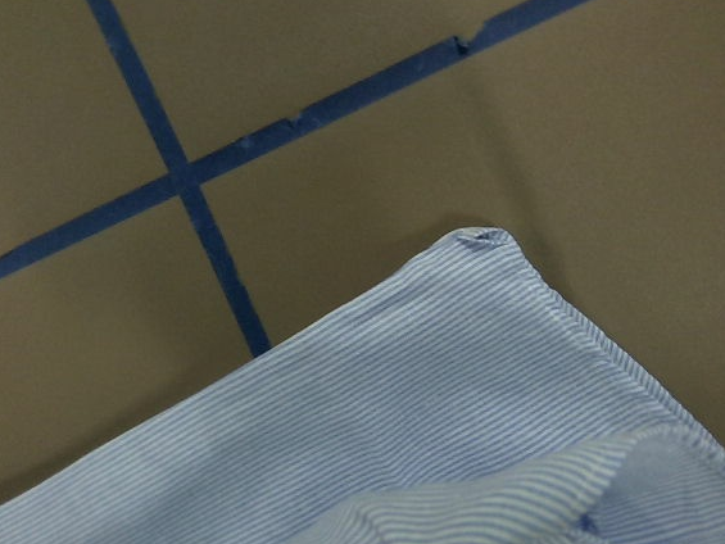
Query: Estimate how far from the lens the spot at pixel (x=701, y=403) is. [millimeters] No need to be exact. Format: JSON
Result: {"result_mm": 230}
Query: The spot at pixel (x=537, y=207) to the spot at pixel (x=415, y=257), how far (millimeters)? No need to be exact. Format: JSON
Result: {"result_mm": 50}
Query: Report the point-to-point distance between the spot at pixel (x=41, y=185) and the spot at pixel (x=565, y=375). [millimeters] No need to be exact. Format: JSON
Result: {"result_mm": 229}
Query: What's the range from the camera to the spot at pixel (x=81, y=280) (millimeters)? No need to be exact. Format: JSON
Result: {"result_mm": 256}
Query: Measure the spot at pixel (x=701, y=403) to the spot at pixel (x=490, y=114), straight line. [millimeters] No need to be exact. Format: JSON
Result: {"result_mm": 138}
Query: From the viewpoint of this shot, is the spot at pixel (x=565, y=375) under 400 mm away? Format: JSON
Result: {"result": true}
